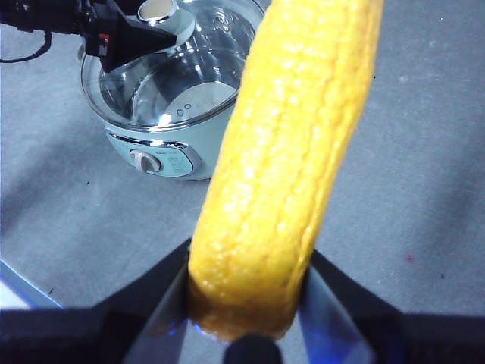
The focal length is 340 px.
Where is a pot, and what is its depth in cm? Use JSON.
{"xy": [162, 155], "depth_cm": 39.9}
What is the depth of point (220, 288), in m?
0.095
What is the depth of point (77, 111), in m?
0.585
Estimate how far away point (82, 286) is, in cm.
44.4
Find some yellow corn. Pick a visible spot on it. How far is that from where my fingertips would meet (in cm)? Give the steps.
Where the fingertips would meet: pixel (251, 262), depth ~ 12.3 cm
Yellow corn: pixel (295, 136), depth ~ 9.4 cm
Ahead = object depth - fingertip depth = 9.4 - 12.3 = -2.9 cm
Right of the fingertips ~ 1.2 cm
Down from the fingertips ~ -4.2 cm
Straight-line distance = sqrt(ahead**2 + right**2 + down**2) = sqrt((-2.9)**2 + 1.2**2 + (-4.2)**2) = 5.2 cm
